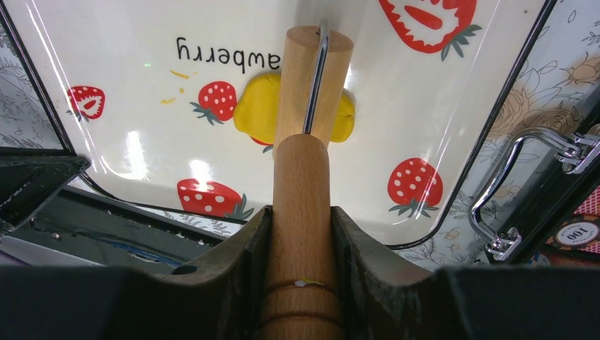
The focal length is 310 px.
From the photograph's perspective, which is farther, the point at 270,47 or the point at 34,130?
the point at 34,130

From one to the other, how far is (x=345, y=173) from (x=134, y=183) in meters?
0.22

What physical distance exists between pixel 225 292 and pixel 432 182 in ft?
0.77

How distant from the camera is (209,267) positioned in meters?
0.07

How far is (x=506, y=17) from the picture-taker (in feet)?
0.59

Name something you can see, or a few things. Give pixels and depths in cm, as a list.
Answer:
- roller (312, 77): 16.9 cm
- dough (259, 110): 24.0 cm

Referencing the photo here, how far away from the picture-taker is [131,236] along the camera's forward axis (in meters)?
0.38

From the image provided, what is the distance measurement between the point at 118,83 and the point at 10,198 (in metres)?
0.14

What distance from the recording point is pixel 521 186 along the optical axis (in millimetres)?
253

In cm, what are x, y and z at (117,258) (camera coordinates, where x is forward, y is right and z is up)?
(41.5, -25.4, -11.7)

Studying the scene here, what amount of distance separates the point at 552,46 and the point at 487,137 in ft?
0.23

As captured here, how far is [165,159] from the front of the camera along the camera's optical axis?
0.964 ft

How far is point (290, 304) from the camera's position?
9.8 cm

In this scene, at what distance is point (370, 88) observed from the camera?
22.1cm

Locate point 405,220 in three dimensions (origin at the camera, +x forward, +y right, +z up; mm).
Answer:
(294, 99, -45)

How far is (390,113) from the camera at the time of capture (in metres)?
0.23

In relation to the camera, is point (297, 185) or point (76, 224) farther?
point (76, 224)

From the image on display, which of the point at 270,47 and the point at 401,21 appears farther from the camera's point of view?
the point at 270,47
